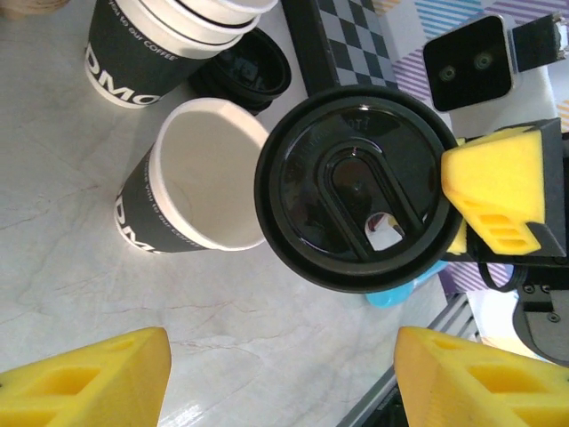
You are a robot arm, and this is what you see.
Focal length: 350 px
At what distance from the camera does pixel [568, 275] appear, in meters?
About 0.216 meters.
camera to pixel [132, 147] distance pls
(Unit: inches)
I'd say 10.9 inches.
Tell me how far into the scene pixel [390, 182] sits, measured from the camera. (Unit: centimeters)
Depth: 13.5 centimeters.
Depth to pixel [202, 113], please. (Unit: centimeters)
That's 20.0 centimeters.
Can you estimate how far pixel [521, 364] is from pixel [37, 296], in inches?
The distance is about 9.7 inches.
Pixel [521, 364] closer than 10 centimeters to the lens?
yep
